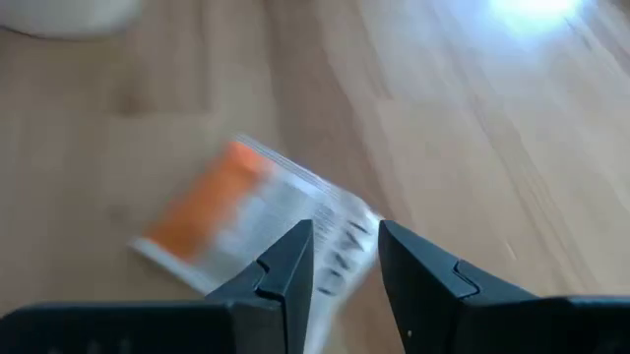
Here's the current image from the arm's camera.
(1) What's the along-axis gap between the gripper tips and the white-and-orange tea packet at pixel (251, 226), in inches?
Solution: around 0.6 inches
(2) With respect to the gripper, is the white-and-orange tea packet at pixel (251, 226) located on the left or on the right?
Solution: left
